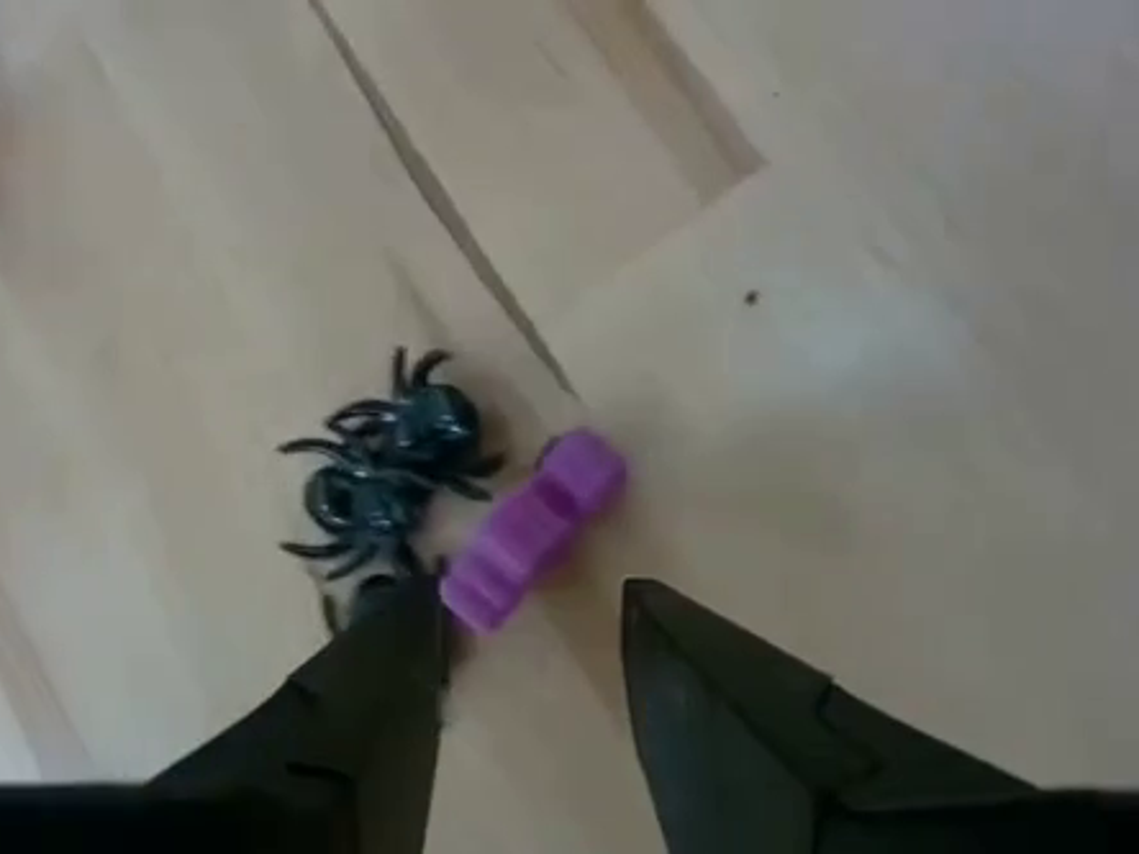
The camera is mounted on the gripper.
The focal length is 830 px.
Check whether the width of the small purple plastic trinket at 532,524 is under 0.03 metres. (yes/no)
yes
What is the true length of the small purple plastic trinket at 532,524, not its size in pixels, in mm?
That's around 36 millimetres.
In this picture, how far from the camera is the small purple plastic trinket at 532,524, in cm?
Depth: 12.5 centimetres.
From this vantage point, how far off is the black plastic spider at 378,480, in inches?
It's about 5.5 inches away.
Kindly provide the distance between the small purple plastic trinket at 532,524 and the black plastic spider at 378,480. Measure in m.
Roughly 0.029 metres.
